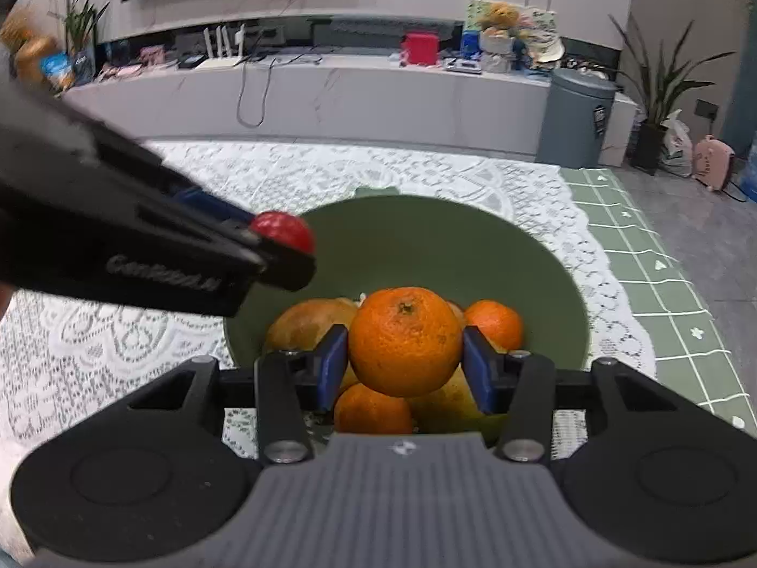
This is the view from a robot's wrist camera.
Input: What does the orange at column 404, row 332 measure across (cm)?
Output: 3.6 cm
Input: Which object, the tomato at column 281, row 227 or the grey bin at column 578, row 100, has more distance to the camera?
Output: the grey bin
